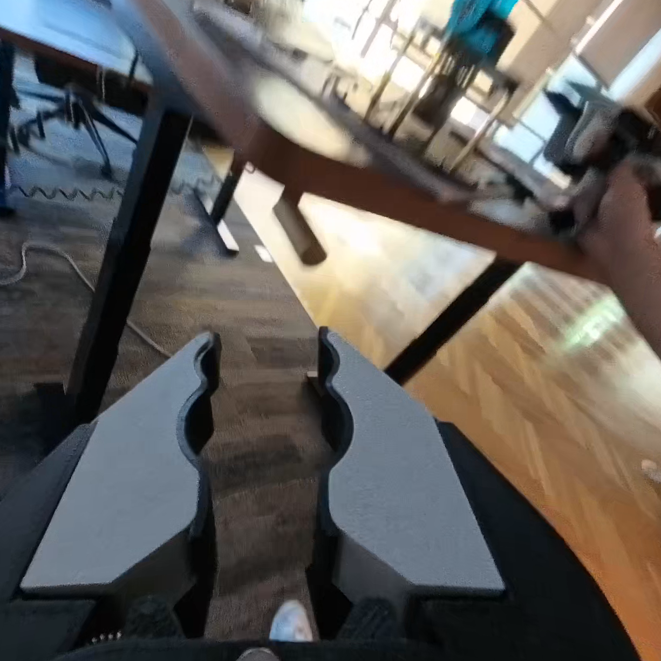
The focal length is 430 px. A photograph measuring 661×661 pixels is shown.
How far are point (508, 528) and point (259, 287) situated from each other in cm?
218.4

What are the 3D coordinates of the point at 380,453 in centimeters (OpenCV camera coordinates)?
(0.9, 2.5, 8.6)

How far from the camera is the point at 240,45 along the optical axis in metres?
0.366

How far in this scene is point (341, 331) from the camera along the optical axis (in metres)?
2.325

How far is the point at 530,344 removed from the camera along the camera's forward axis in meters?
3.866

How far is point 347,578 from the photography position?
6.8 cm

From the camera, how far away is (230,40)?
14.18 inches

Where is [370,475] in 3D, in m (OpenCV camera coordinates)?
(0.007, 0.027, 0.081)

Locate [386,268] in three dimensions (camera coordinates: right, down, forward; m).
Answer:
(0.377, -0.429, 3.337)

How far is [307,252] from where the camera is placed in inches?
13.23

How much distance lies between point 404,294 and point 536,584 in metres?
3.148

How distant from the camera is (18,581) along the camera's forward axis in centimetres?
5.5

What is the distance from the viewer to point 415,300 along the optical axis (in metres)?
3.203

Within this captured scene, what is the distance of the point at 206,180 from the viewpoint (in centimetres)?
279.2

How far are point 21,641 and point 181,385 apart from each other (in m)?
0.059
